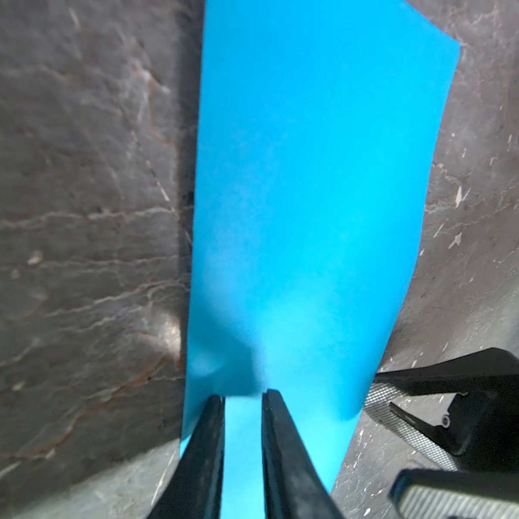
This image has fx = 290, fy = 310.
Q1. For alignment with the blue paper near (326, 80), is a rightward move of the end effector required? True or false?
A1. True

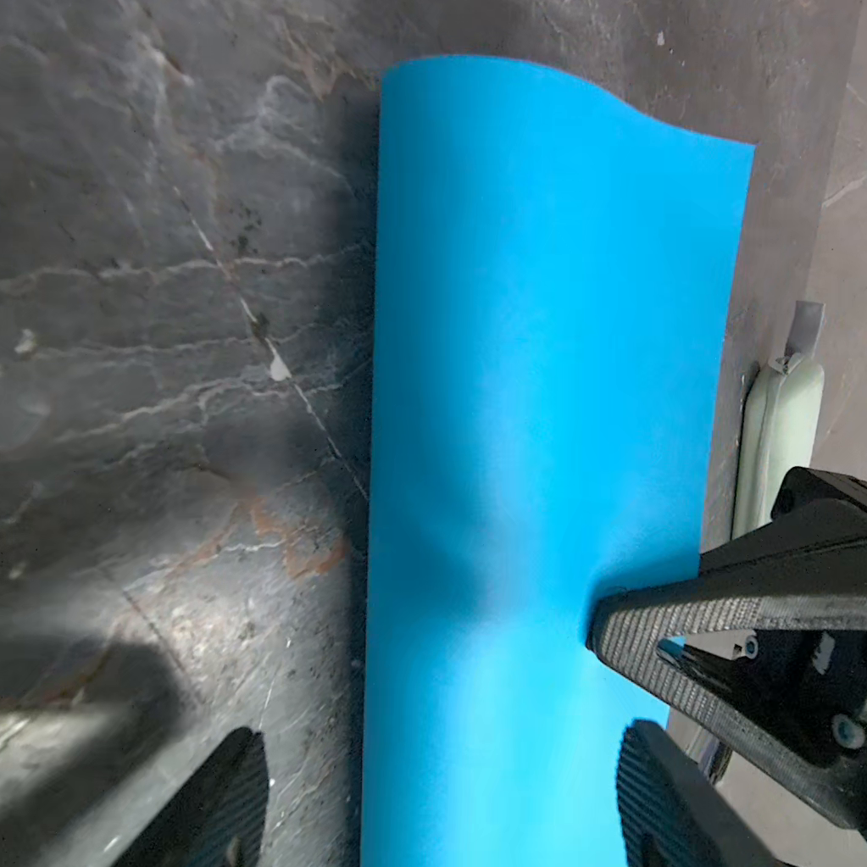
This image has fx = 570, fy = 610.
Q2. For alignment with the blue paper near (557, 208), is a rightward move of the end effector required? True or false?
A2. True

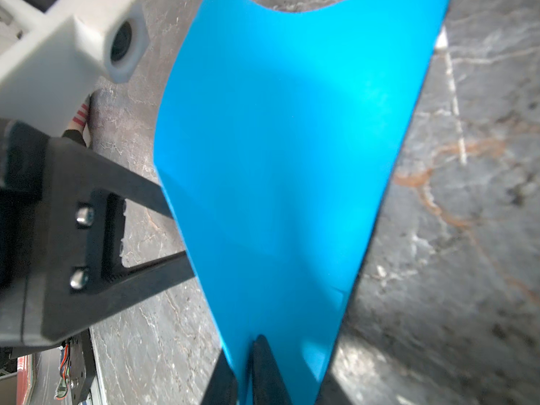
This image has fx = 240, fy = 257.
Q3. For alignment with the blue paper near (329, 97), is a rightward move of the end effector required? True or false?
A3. True

